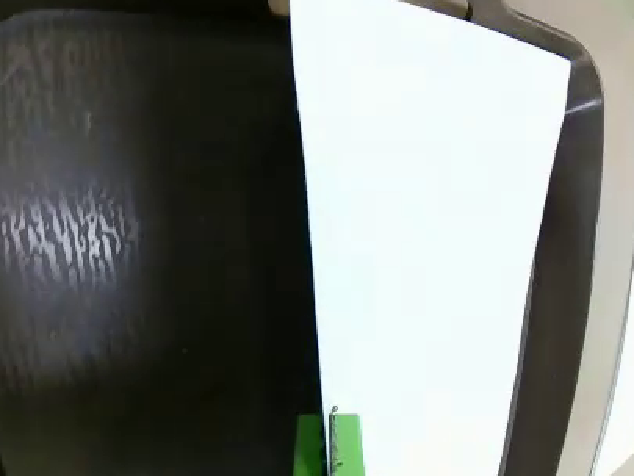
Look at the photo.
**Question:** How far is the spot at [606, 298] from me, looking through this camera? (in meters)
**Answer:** About 0.363 meters from the camera.

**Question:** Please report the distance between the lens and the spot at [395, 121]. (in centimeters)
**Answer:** Roughly 18.6 centimeters from the viewpoint.

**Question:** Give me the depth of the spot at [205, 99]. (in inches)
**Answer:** Maybe 6.3 inches.

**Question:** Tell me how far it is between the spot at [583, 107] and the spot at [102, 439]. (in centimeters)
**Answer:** About 25.3 centimeters apart.

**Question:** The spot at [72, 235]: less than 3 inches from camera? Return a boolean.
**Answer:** false

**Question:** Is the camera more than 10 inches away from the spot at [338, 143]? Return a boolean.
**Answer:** false

